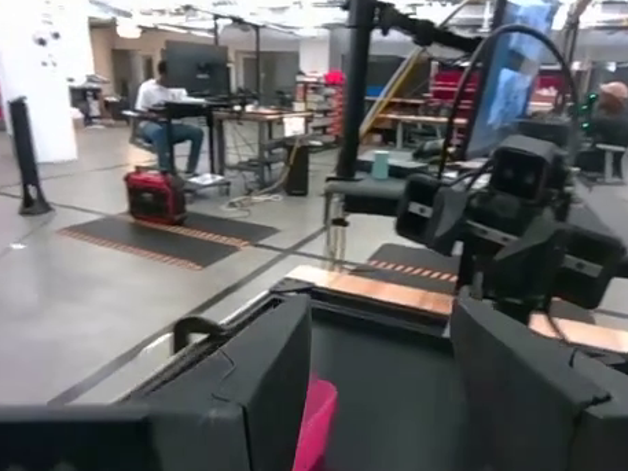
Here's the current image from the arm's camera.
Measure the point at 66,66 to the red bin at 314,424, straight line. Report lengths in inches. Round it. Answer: 210 in
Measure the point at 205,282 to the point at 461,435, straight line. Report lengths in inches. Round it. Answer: 96 in
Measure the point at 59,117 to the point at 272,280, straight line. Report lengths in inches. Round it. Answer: 134 in
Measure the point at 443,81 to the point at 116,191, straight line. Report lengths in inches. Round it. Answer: 144 in
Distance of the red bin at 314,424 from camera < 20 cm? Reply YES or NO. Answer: NO
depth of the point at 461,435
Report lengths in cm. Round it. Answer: 47 cm
